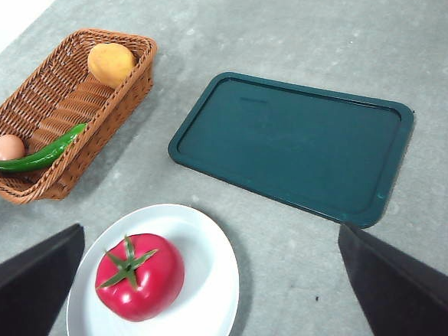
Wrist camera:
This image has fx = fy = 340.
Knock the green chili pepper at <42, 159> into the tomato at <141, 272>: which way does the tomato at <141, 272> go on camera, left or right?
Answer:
Right
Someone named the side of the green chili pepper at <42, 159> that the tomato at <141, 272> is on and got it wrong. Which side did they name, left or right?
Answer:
Left
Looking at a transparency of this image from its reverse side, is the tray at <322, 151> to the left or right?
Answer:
Left
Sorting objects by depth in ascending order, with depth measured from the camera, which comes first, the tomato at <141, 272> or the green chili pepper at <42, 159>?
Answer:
The tomato
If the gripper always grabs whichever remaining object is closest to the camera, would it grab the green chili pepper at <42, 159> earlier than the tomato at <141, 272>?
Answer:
No
